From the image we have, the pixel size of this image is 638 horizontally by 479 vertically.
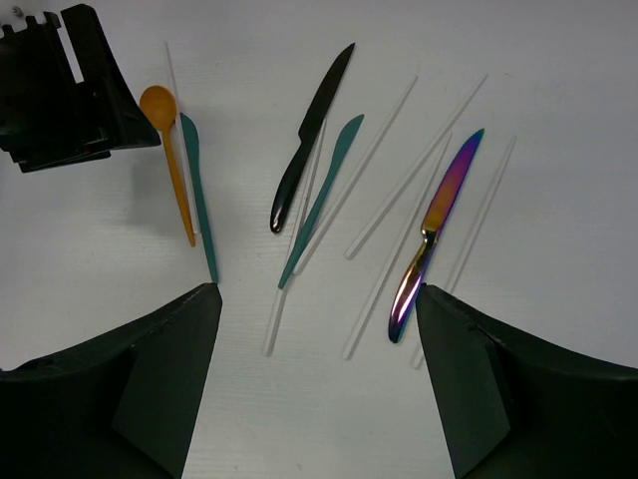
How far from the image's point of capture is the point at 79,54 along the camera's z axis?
10.68 inches

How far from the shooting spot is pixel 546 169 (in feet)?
1.16

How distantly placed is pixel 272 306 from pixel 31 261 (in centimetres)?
25.2

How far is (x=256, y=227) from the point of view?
0.37 meters

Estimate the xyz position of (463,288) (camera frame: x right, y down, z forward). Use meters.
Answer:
(0.127, 0.044, 0.337)

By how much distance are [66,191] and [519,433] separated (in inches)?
17.83

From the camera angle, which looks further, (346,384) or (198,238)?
(198,238)

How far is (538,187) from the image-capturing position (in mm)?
351

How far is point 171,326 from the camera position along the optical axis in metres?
0.10

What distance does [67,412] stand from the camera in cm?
6.1

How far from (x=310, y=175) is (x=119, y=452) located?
31.6cm

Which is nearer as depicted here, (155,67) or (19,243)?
(19,243)

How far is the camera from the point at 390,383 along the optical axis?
325 millimetres

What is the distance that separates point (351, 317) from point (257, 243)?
0.11 m

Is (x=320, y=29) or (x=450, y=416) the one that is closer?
(x=450, y=416)

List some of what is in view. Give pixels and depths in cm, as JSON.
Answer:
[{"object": "black knife", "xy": [311, 139], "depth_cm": 38.4}, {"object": "iridescent purple knife", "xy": [435, 230], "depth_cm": 34.8}]

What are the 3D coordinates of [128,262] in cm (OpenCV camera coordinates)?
(-18.1, 2.4, 37.7)

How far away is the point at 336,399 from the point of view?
32.7 cm
